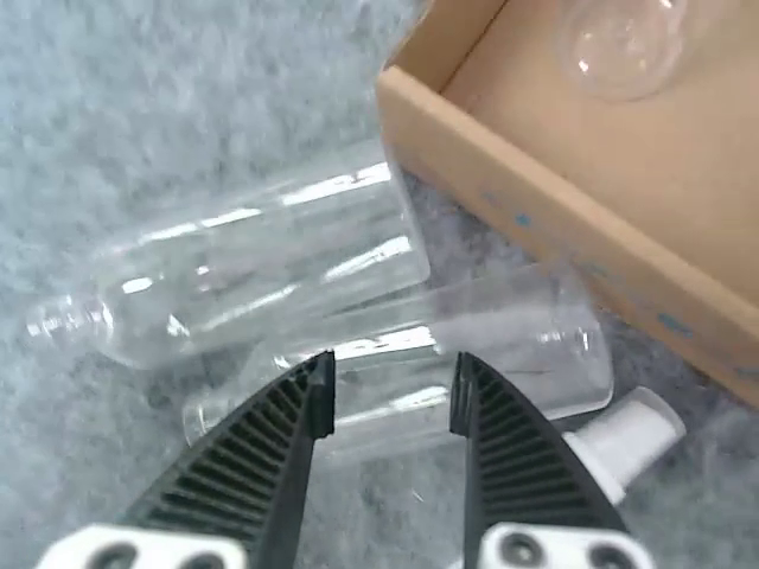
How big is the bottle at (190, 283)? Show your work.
Real span ~ 13.2 cm
Endpoints: (34, 339), (408, 206)
Apparent span = sqrt((408 - 34)**2 + (339 - 206)**2) = 397 px
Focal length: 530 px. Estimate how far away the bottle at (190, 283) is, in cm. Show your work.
Distance = focal length * real span / apparent span = 530 * 13.2 / 397 = 17.6 cm
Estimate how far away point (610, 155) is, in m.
0.17
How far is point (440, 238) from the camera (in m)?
0.17
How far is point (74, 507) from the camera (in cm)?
17.0
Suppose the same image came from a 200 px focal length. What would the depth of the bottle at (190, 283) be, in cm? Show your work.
Distance = focal length * real span / apparent span = 200 * 13.2 / 397 = 6.6 cm
